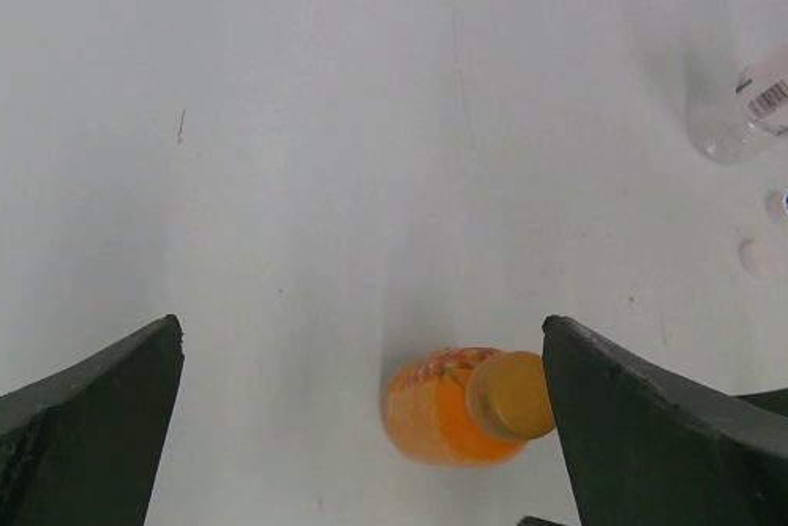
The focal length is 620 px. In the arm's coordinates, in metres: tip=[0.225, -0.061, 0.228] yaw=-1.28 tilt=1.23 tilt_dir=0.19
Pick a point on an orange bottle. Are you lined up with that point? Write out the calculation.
Orange bottle: pixel (469, 406)
Where the gripper would land if lowered vertically: (258, 412)
Offset right in the image ≈ 0.088 m
Offset up in the image ≈ -0.005 m
Image right, in the arm's axes = (cos(yaw), sin(yaw)) = (cos(-1.28), sin(-1.28)) = (0.287, -0.958)
Image up, in the arm's axes = (-sin(yaw), cos(yaw)) = (0.958, 0.287)
Move = offset right × image right + offset up × image up = 0.088 × (0.287, -0.958) + (-0.005) × (0.958, 0.287) = (0.020, -0.086) m
New position = tip + move = (0.225, -0.061) + (0.020, -0.086) = (0.245, -0.147) m
Length of the move = √(0.020² + (-0.086)²) = 0.088 m
Lined up (within 0.02 m)? 0.088 ≥ 0.02, so no
